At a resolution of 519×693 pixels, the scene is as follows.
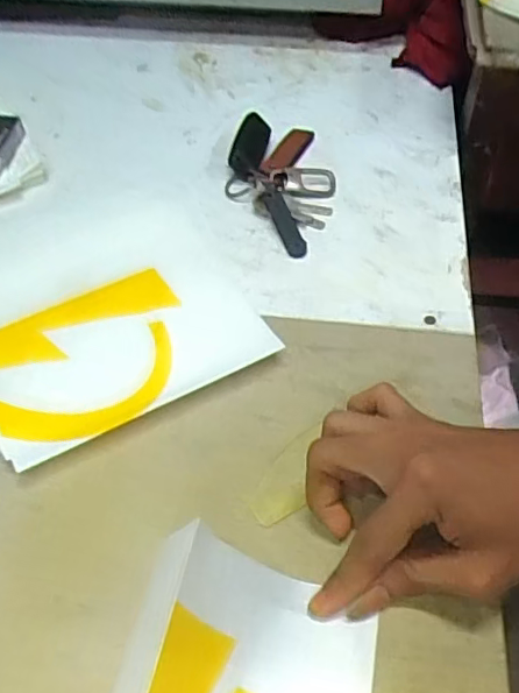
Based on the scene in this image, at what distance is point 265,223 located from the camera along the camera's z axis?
20.34 inches

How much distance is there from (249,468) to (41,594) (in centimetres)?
12.7

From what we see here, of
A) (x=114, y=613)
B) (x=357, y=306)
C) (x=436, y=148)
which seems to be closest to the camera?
(x=114, y=613)

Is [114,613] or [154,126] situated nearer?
[114,613]

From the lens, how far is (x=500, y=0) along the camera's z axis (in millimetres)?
542

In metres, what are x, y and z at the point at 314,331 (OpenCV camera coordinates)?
(0.037, -0.010, 0.445)

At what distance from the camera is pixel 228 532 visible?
1.145 feet

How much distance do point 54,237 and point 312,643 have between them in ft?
1.15

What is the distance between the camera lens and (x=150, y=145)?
0.58 meters

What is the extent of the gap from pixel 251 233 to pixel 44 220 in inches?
6.43

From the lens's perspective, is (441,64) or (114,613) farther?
(441,64)

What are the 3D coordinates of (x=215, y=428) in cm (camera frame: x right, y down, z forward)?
(-2.6, 4.8, 39.0)

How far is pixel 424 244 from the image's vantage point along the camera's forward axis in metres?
0.50

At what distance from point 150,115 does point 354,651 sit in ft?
1.61

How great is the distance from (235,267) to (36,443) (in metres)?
0.19

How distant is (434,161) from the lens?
56.6cm

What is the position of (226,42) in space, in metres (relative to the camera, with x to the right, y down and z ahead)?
(-0.035, -0.324, 0.708)

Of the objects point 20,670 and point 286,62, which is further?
point 286,62

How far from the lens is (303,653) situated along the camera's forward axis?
0.31m

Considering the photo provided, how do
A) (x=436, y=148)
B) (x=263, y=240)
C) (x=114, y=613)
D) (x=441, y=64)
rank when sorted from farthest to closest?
(x=441, y=64), (x=436, y=148), (x=263, y=240), (x=114, y=613)

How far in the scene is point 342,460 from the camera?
325 mm

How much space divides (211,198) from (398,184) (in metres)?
0.16

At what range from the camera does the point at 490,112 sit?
565 mm
